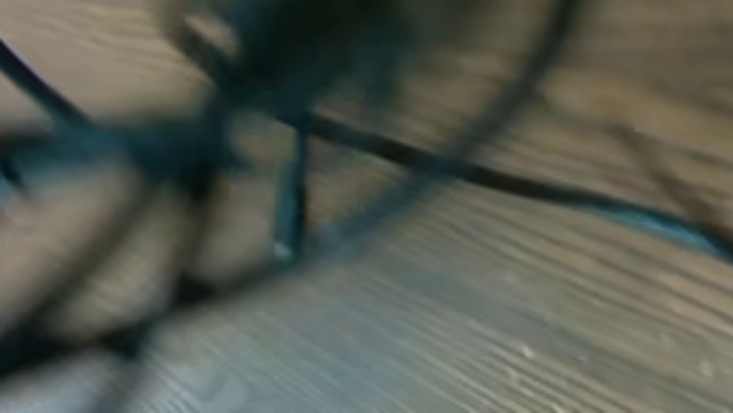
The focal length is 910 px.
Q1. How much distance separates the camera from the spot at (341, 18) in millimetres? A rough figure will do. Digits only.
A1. 333

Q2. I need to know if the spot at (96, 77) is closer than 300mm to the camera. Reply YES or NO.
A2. NO.

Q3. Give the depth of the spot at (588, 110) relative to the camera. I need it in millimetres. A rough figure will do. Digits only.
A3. 239

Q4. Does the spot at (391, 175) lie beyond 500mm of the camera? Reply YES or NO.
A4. NO.

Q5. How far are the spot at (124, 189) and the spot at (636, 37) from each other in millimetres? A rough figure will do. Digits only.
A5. 364

